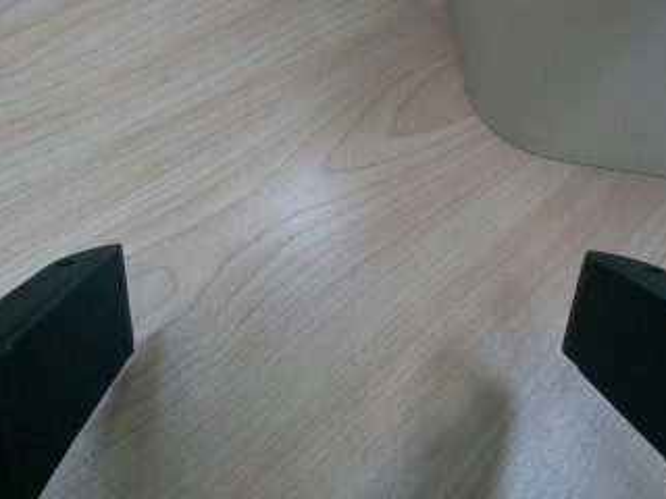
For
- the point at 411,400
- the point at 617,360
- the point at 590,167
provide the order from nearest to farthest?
the point at 617,360
the point at 411,400
the point at 590,167

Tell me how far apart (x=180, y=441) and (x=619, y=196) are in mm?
146

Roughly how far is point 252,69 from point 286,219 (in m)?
0.063

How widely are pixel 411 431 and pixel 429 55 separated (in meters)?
0.136

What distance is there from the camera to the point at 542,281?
4.93 inches

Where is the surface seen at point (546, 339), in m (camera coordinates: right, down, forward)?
(0.053, 0.023, 0.116)

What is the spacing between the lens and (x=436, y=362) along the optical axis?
0.108 meters

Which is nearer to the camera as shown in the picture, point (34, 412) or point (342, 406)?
point (34, 412)

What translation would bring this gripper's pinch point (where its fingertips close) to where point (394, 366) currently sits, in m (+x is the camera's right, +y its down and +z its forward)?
(0.011, 0.020, -0.008)

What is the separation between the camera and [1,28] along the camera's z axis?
14.5cm

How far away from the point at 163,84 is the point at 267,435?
11.2 cm

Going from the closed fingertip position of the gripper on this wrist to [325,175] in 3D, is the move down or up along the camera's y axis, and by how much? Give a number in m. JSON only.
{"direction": "up", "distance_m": 0.029}

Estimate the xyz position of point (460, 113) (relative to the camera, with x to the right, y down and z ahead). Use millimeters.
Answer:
(44, -47, 157)

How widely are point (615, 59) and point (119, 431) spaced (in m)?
0.161

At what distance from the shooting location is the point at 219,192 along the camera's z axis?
0.405 ft

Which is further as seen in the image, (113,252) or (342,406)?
(342,406)

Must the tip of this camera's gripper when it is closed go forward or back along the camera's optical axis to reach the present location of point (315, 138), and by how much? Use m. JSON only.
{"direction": "forward", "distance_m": 0.026}

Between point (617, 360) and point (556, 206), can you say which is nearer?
point (617, 360)

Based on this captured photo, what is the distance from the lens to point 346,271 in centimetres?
11.7

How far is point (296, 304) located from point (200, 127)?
0.064 m

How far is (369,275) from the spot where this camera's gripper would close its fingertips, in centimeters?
0.7

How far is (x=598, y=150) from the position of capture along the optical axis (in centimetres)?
15.1

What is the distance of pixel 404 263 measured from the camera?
0.121m

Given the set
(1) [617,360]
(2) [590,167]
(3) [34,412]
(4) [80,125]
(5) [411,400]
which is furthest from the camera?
(2) [590,167]

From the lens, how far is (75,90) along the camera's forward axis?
0.135m

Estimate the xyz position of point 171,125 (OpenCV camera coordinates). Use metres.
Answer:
(-0.049, -0.037, 0.133)

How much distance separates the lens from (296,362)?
0.102 m
